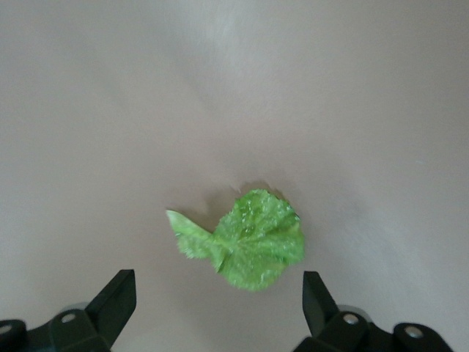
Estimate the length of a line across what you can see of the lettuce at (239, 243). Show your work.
Actual size ≈ 14.6 cm
Edge pixels: (187, 256), (300, 229)
Apparent size = √((300 - 187)² + (256 - 229)²) = 116 px
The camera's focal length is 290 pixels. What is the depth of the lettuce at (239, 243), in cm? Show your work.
Depth = focal length · actual size / apparent size = 290 · 14.6 / 116 = 36.5 cm
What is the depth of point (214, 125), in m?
0.32
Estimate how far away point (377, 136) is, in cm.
30.9
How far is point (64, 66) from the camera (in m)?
0.32
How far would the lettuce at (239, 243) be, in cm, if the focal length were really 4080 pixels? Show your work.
Depth = focal length · actual size / apparent size = 4080 · 14.6 / 116 = 513.5 cm
